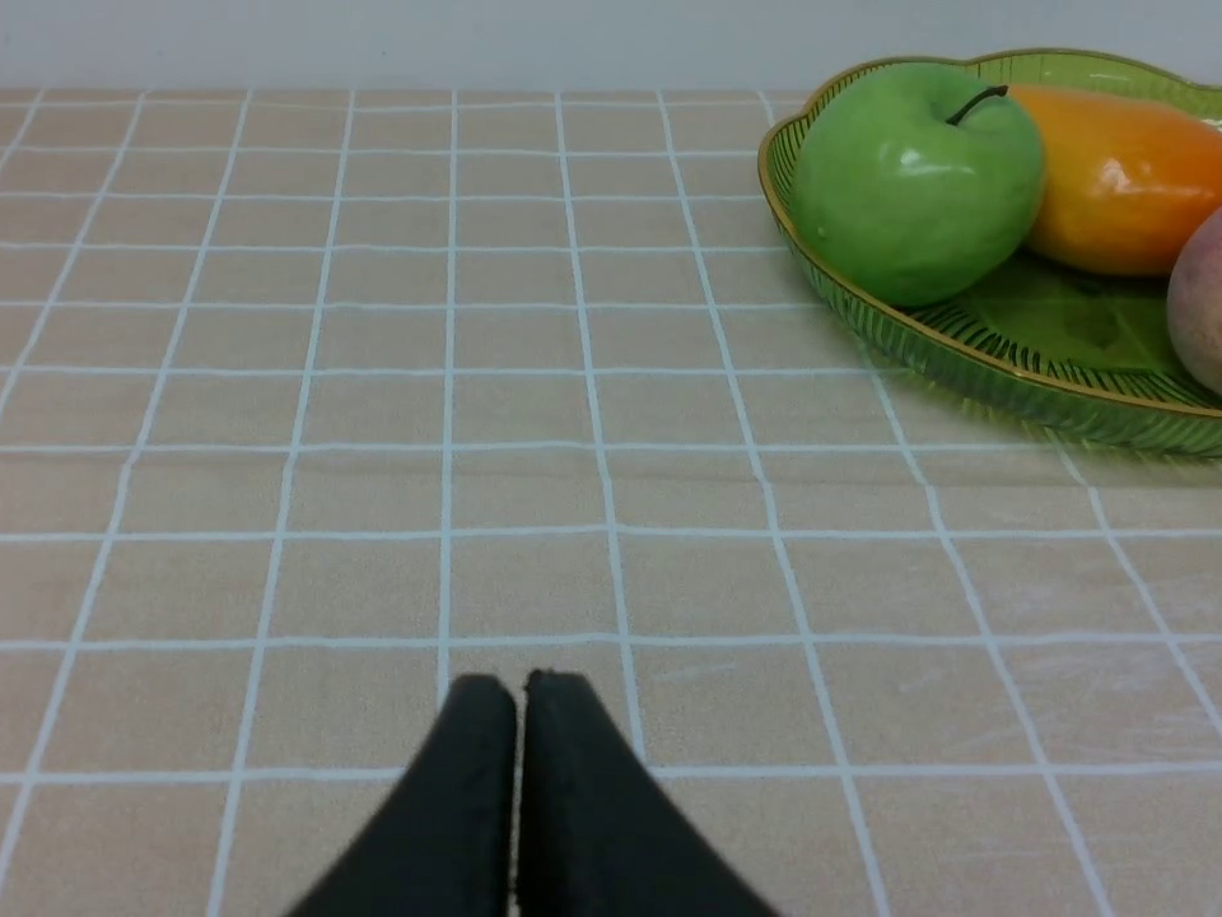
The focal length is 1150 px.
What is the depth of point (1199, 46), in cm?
54.4
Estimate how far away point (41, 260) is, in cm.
42.6
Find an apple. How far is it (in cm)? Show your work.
Location: (919, 180)
Edge pixels: (835, 95), (1001, 261)
Apparent size = sqrt((1001 - 835)^2 + (261 - 95)^2) = 235 px
Real size ≈ 7.7 cm
Distance = focal length * real size / apparent size = 1150 * 7.7 / 235 = 37.7 cm
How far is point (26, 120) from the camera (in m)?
0.514
